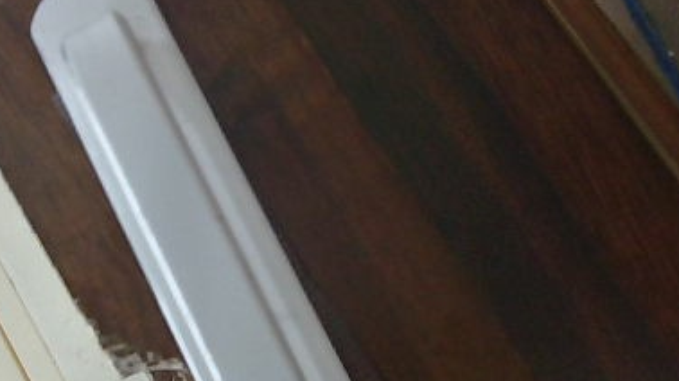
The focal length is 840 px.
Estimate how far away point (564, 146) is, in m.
0.29
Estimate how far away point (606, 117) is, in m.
0.29
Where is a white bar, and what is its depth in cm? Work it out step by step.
Pixel: (246, 329)
Endpoints: (181, 345), (301, 288)
Apparent size = √((301 - 181)² + (345 - 288)²) = 133 px
True size ≈ 2.4 cm
Depth = focal length · true size / apparent size = 840 · 2.4 / 133 = 15.2 cm
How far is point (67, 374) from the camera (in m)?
0.31
